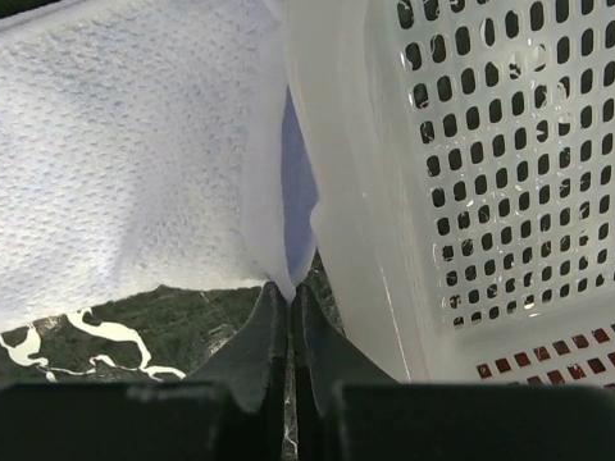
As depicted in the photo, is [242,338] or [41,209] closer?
[242,338]

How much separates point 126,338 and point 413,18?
197 millimetres

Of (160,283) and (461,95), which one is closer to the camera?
(461,95)

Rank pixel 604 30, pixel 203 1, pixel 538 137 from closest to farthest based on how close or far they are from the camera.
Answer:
1. pixel 203 1
2. pixel 604 30
3. pixel 538 137

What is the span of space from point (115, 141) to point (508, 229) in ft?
0.584

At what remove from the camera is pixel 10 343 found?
0.243 m

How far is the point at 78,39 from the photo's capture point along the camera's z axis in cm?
17.3

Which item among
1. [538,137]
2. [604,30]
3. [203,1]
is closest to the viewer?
[203,1]

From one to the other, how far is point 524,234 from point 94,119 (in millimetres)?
196

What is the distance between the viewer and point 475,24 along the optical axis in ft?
0.614

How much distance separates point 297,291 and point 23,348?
0.181 metres

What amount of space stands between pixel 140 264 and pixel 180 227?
28 mm

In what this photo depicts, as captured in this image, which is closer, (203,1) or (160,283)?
(203,1)

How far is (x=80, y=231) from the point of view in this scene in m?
0.208

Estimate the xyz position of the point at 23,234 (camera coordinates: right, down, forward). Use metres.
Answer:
(-0.118, 0.002, 0.204)

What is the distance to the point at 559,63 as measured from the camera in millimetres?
199

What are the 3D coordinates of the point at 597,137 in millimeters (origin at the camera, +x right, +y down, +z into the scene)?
(126, -40, 218)

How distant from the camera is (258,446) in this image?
47mm

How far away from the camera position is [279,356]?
93 mm

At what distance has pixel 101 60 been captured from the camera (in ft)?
0.582

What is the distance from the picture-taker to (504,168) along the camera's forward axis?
220 millimetres

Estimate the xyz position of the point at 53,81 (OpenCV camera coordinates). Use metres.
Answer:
(-0.092, -0.054, 0.178)

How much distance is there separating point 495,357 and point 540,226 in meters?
0.075
